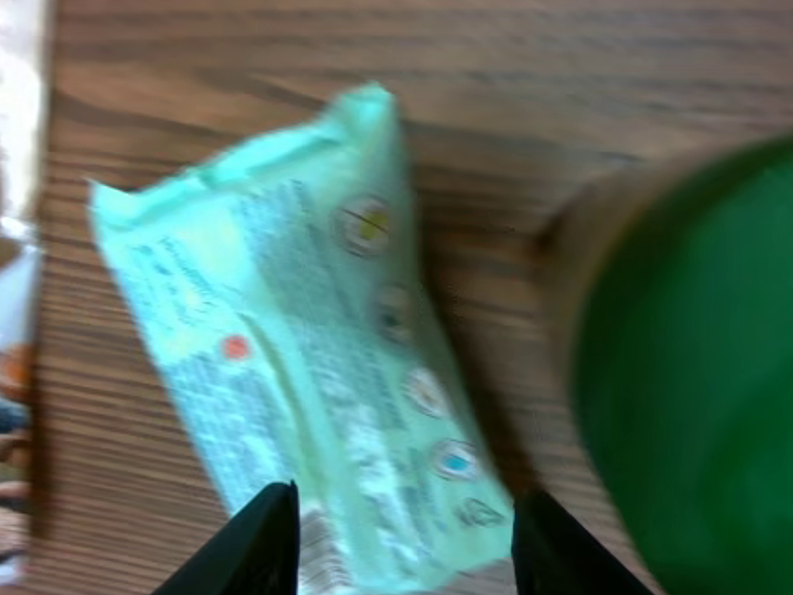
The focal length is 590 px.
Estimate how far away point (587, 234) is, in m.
0.14
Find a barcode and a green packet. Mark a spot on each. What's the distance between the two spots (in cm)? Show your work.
Barcode: at (322, 577), depth ≈ 14.7 cm
Green packet: at (262, 257), depth ≈ 12.8 cm
Gap in the image plane ≈ 8.0 cm
Depth gap = 14.7 - 12.8 = 1.9 cm
Total distance = sqrt(gap in the image plane^2 + depth gap^2) = sqrt(8.0^2 + 1.9^2) = 8.2 cm
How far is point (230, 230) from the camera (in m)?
0.13
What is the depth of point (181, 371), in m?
0.14
